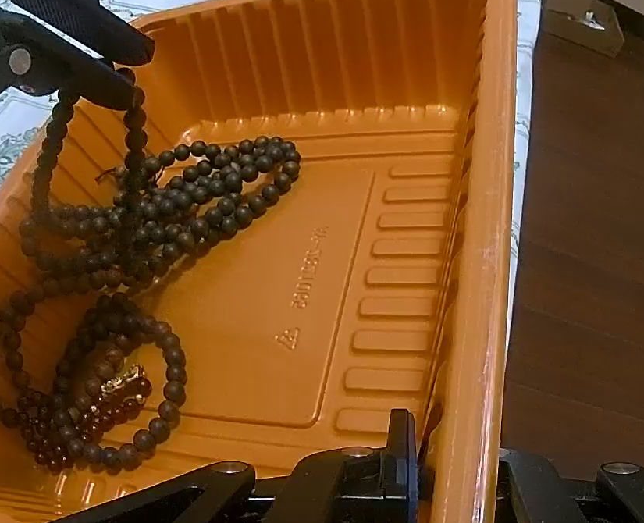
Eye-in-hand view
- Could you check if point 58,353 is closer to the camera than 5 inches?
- no
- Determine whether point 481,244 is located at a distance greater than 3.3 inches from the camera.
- yes
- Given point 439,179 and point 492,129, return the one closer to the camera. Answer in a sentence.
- In this photo, of point 439,179 and point 492,129, the one closer to the camera is point 492,129.
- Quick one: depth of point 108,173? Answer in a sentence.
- In this image, the depth of point 108,173 is roughly 10.1 inches.
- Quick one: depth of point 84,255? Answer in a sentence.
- The distance between the lens and point 84,255 is 9.0 inches.
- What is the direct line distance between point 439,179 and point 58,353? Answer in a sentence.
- Between point 439,179 and point 58,353, the distance is 6.9 inches.
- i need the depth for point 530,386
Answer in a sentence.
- Point 530,386 lies at roughly 32.9 inches from the camera.
